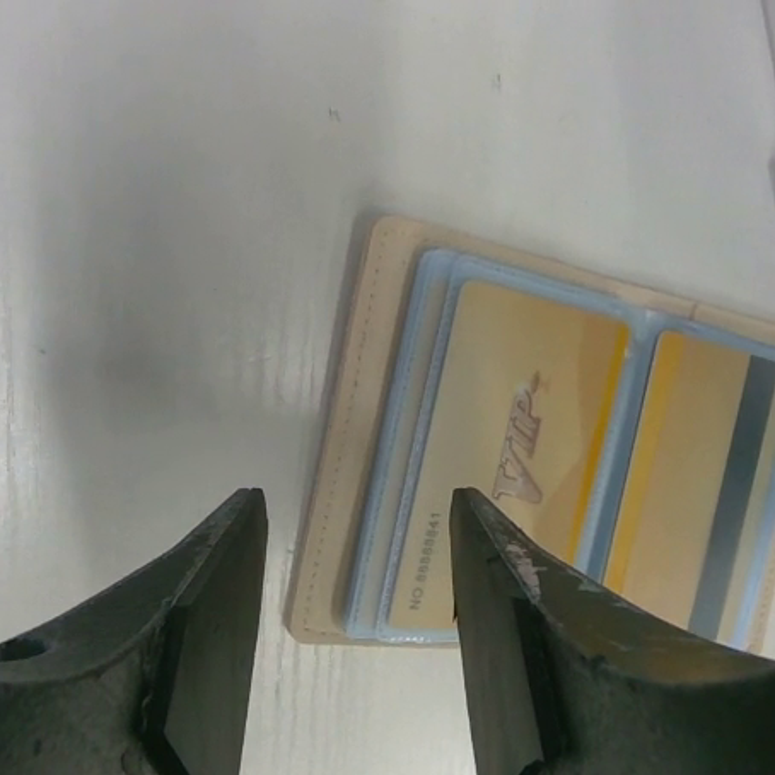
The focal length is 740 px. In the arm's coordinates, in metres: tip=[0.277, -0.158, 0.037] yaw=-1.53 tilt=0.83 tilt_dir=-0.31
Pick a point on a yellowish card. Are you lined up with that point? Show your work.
Yellowish card: pixel (533, 350)
Going straight down, the gripper lands at: (315, 477)
Offset right in the image ~ 0.059 m
Offset up in the image ~ 0.030 m
Image right, in the arm's axes = (cos(yaw), sin(yaw)) = (cos(-1.53), sin(-1.53)) = (0.041, -0.999)
Image up, in the arm's axes = (-sin(yaw), cos(yaw)) = (0.999, 0.041)
Move = offset right * image right + offset up * image up = 0.059 * (0.041, -0.999) + 0.030 * (0.999, 0.041) = (0.032, -0.058) m
Goal = tip + move = (0.277, -0.158) + (0.032, -0.058) = (0.309, -0.216) m
Distance to move = sqrt(0.032**2 + (-0.058)**2) = 0.066 m
Lined up (within 0.02 m)? 0.066 >= 0.02, so no
